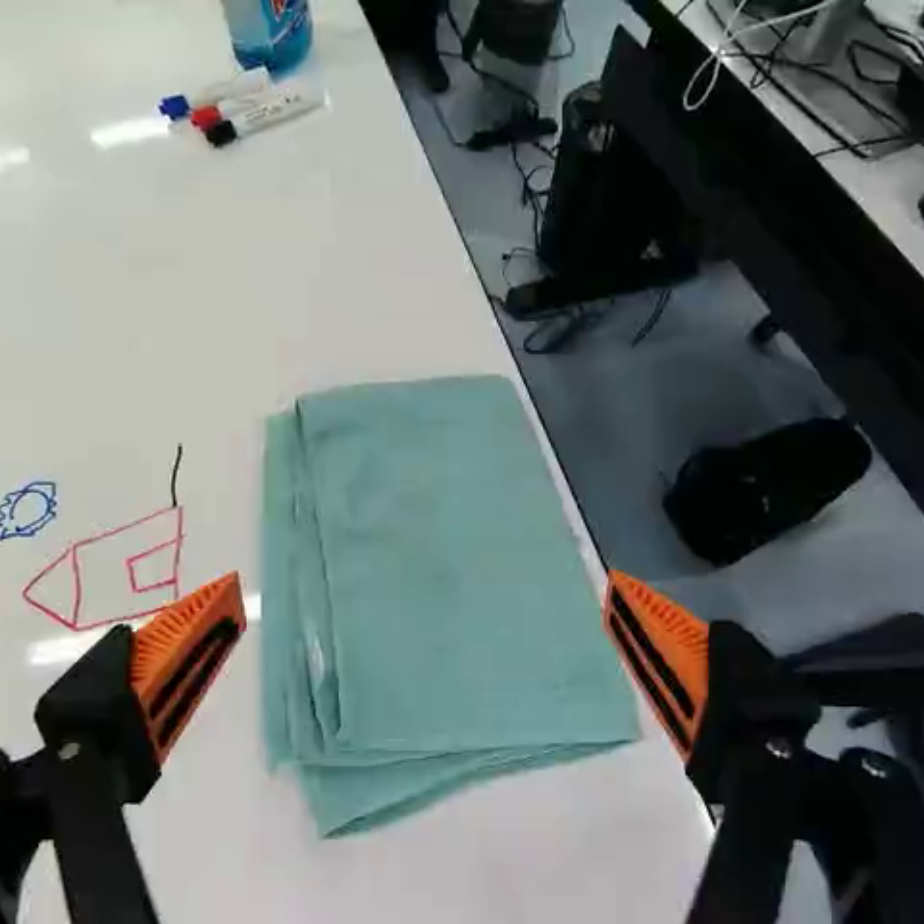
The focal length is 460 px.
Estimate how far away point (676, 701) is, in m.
0.13
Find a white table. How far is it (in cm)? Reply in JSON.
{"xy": [74, 251], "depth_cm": 40.6}
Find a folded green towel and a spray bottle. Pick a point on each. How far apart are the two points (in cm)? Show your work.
Folded green towel: at (430, 501), depth ≈ 29.3 cm
Spray bottle: at (270, 31), depth ≈ 46.3 cm
Offset in the image plane ≈ 50.2 cm
Depth offset = 46.3 - 29.3 = 17.0 cm
Straight-line distance = sqrt(offset in the image plane^2 + depth offset^2) = sqrt(50.2^2 + 17.0^2) = 53.0 cm
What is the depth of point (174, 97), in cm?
47.1
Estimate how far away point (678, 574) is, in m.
1.05
